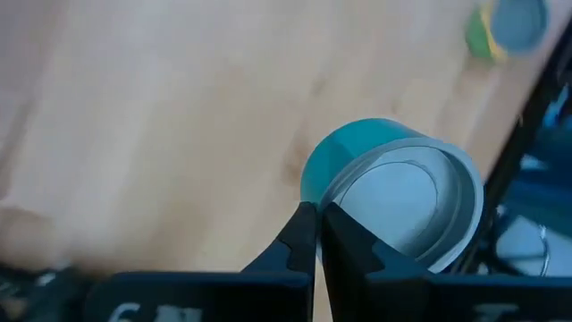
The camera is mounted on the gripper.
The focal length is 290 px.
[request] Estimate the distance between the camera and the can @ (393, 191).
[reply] That's 0.125 meters.
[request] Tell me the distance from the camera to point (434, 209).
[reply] 0.130 meters or so.
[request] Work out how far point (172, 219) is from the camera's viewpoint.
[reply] That's 0.301 meters.
